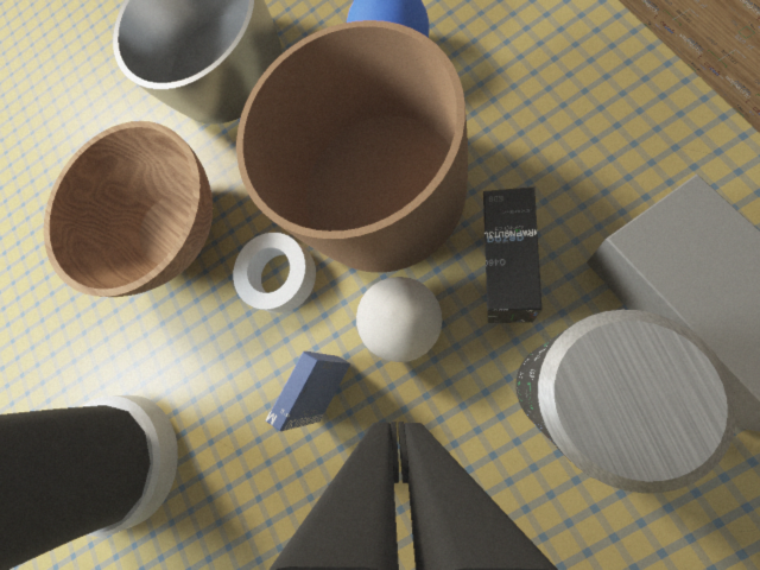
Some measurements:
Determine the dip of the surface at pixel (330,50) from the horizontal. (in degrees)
Around 90 deg.

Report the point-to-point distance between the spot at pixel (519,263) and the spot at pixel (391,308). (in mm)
Around 71 millimeters.

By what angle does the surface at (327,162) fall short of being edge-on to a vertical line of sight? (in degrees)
Around 90 deg.

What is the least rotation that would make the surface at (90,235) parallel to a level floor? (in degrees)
Around 59 deg.

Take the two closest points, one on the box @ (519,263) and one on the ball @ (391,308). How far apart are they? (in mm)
Around 26 millimeters.

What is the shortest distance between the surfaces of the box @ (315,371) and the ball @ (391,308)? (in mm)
Around 20 millimeters.

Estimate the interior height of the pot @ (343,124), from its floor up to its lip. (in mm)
Around 79 millimeters.

